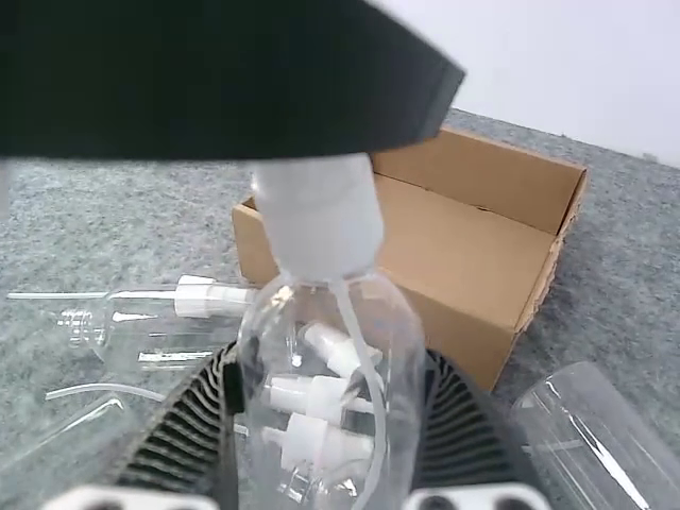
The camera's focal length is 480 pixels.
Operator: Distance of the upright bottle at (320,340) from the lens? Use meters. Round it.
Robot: The depth is 0.11 m.
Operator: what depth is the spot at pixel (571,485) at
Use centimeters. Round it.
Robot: It's 21 cm away.
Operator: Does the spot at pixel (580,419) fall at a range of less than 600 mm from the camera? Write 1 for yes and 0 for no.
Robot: 1
